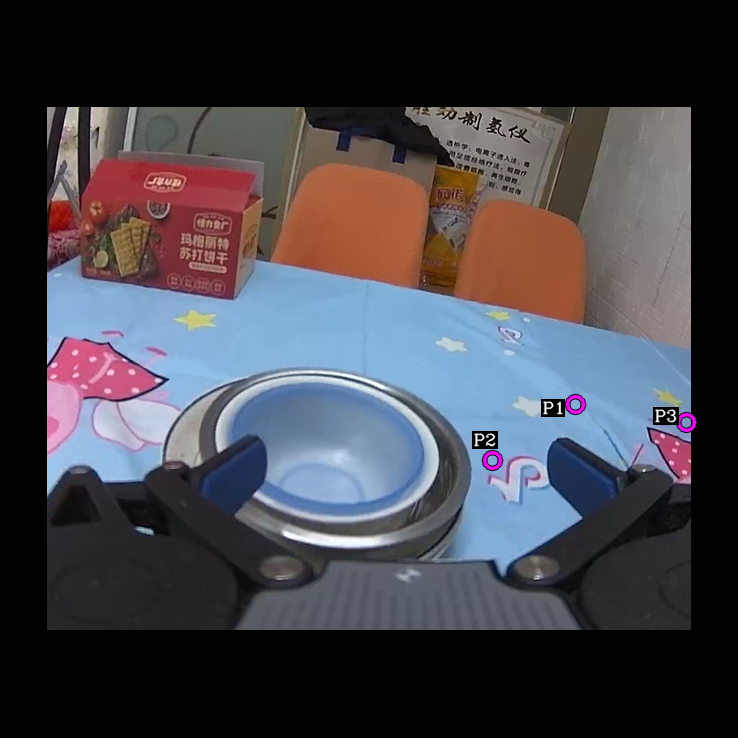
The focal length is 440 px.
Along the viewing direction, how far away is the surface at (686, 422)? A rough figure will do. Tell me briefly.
I'd say 415 mm.
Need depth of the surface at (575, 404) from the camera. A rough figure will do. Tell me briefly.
I'd say 413 mm.
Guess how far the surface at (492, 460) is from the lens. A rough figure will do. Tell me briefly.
The camera is 318 mm from the surface at (492, 460).
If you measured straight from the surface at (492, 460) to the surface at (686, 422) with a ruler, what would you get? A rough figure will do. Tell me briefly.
It's about 297 mm.
